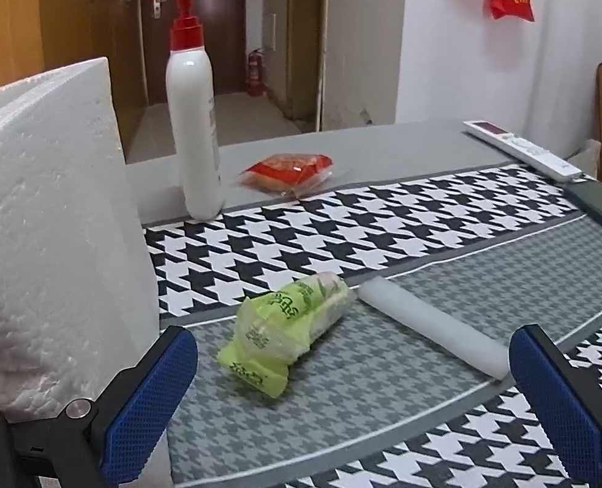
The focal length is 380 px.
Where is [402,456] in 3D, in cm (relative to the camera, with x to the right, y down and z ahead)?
(4.6, 10.5, 15.8)

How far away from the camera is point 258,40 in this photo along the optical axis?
3368mm

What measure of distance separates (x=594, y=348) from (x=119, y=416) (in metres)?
0.264

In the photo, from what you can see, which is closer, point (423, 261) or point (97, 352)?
point (97, 352)

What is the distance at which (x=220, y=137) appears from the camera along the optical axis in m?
2.611

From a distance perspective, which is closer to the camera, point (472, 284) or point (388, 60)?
point (472, 284)

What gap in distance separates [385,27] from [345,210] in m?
1.247

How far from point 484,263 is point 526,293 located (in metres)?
0.044

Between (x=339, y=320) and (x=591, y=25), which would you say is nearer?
(x=339, y=320)

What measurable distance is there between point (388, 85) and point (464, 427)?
1.398 meters

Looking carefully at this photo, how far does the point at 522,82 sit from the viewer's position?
55.01 inches

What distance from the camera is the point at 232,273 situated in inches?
10.81

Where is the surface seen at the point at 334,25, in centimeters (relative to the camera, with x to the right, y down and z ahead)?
(14.5, -112.1, 170.1)

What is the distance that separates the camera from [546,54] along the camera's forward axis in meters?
1.335

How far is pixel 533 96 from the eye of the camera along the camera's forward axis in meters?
1.458

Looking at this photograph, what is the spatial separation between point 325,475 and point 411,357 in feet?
0.286

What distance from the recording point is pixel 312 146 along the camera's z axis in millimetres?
459

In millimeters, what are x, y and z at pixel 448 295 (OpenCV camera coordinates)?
(101, 37, 245)

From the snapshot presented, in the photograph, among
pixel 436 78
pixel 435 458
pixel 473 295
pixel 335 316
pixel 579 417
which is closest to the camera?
pixel 579 417

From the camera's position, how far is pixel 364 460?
6.24 inches

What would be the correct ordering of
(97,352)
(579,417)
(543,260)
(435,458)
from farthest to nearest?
(543,260)
(435,458)
(97,352)
(579,417)

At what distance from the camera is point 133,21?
8.837 ft

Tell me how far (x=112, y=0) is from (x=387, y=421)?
8.933 feet
